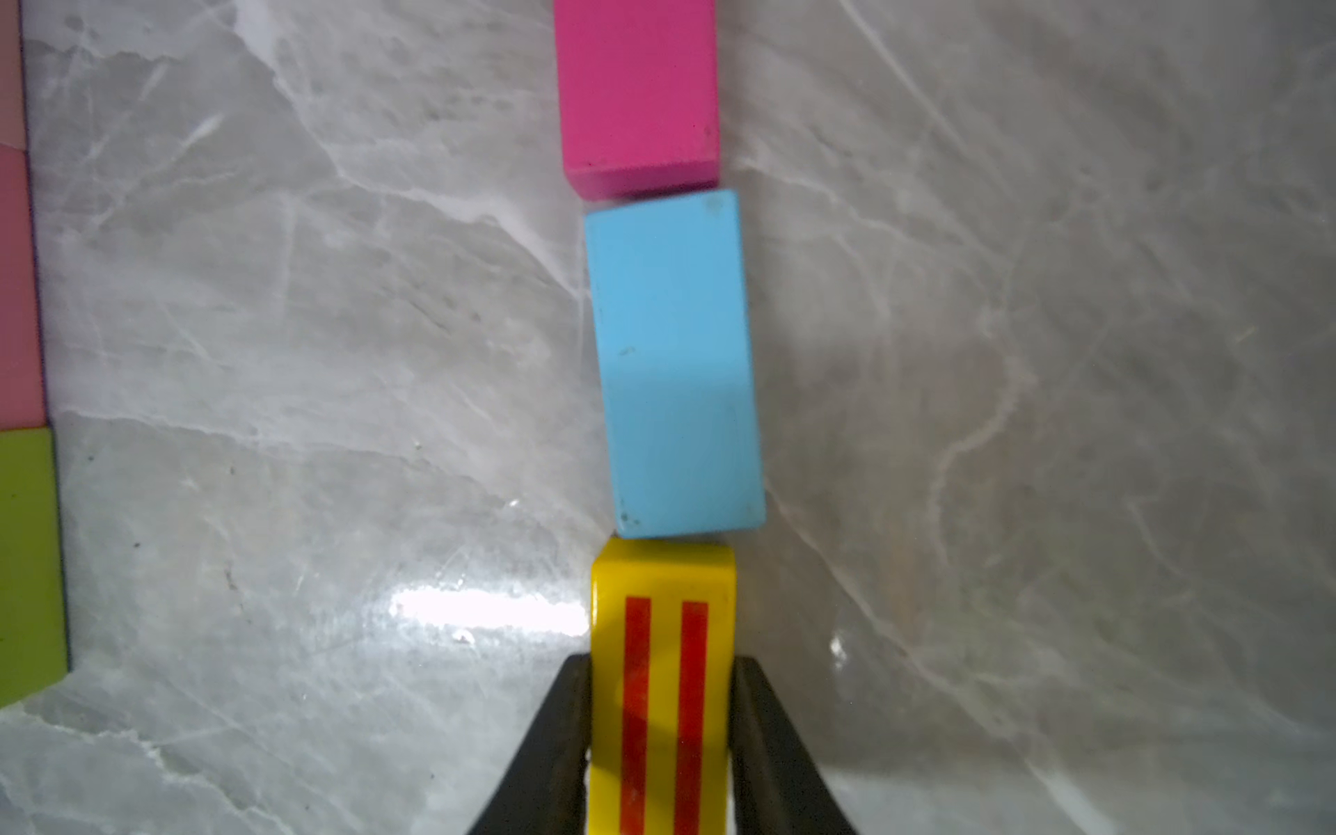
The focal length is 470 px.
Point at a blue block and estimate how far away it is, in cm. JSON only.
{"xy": [676, 361], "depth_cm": 8.7}
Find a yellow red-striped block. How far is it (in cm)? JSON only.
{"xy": [661, 578], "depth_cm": 8.9}
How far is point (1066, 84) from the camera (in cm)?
8.9
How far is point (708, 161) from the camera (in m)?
0.083
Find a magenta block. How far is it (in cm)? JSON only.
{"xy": [636, 94], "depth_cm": 8.2}
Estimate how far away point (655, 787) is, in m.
0.091
